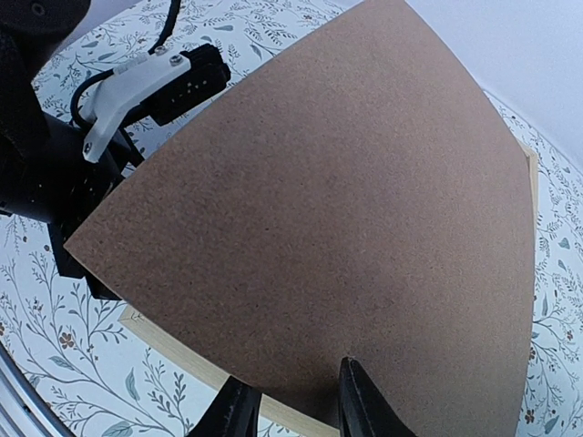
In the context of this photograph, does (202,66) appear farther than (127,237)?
Yes

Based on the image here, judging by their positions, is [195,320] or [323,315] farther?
[323,315]

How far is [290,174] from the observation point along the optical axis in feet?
0.325

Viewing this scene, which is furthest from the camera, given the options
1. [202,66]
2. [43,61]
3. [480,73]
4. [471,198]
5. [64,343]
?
[480,73]

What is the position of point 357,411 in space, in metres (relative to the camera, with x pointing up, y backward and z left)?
(-0.047, -0.064, -0.016)

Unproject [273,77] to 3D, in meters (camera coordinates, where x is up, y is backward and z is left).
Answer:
(0.051, -0.106, 0.007)

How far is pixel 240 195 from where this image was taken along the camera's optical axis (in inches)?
3.46

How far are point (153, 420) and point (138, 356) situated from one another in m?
0.057

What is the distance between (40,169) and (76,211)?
3.1cm

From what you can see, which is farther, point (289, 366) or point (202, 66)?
point (202, 66)

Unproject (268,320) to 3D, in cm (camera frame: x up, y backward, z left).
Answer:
(-2.9, -8.3, 0.7)

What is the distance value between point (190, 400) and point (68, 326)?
0.131 m

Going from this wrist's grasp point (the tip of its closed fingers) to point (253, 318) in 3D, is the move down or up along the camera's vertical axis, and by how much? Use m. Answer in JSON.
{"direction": "up", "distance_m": 0.025}

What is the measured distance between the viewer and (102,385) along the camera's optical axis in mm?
205

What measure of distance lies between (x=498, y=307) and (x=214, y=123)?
0.200 meters

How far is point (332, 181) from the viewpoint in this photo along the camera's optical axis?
0.109m

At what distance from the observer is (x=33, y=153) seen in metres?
0.105

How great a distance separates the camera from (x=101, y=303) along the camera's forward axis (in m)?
0.235

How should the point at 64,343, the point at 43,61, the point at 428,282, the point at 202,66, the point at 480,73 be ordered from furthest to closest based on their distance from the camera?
the point at 480,73
the point at 64,343
the point at 202,66
the point at 428,282
the point at 43,61

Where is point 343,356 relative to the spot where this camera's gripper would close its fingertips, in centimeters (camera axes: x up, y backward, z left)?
(0.6, -0.1, -1.5)

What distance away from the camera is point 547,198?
35.9 centimetres

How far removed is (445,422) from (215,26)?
535 mm

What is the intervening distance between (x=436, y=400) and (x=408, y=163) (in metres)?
0.115

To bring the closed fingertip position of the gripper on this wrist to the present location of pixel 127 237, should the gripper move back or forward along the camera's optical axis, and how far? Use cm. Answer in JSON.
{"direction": "back", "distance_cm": 2.6}

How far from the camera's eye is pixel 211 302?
0.076m

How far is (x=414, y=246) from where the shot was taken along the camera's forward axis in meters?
0.128

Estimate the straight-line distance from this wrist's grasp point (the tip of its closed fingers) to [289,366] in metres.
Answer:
0.014
